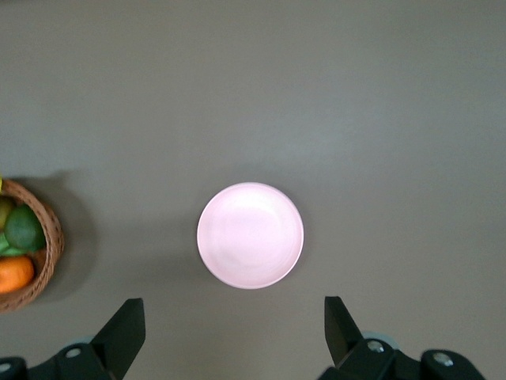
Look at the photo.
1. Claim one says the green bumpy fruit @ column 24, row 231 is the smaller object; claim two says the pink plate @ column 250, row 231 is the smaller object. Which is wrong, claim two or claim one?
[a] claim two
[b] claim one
a
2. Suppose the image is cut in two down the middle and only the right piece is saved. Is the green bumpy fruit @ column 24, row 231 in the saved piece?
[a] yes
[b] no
b
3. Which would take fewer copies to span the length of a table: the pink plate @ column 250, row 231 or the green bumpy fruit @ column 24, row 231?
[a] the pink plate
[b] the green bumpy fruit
a
